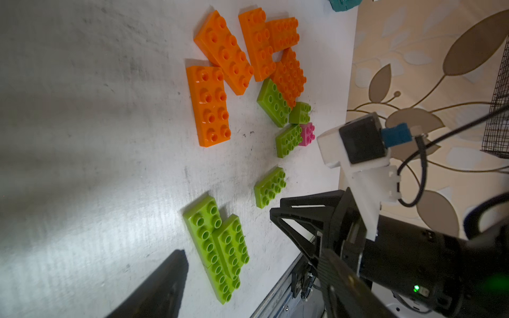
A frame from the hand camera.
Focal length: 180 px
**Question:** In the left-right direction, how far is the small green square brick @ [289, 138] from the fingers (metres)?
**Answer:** right: 0.055

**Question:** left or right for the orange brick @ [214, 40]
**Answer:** left

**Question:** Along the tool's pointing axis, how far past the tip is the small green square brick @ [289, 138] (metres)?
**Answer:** 0.193

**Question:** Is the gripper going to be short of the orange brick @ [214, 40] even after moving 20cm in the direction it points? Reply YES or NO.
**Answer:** NO

